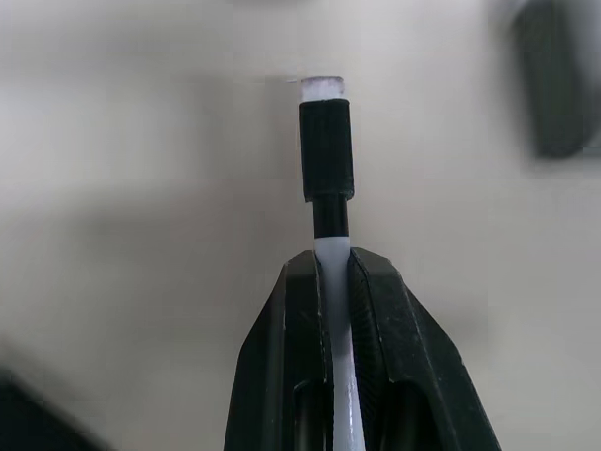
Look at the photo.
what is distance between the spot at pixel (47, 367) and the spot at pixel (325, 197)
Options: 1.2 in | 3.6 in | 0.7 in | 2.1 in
3.6 in
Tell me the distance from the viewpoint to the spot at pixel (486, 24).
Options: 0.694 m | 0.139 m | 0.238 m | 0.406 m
0.139 m
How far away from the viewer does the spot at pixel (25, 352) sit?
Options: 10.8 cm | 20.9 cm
10.8 cm
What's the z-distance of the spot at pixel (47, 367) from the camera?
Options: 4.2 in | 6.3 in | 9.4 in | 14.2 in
4.2 in
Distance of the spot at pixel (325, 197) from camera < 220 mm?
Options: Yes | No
Yes
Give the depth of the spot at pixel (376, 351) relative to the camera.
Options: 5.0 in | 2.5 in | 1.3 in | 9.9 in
2.5 in
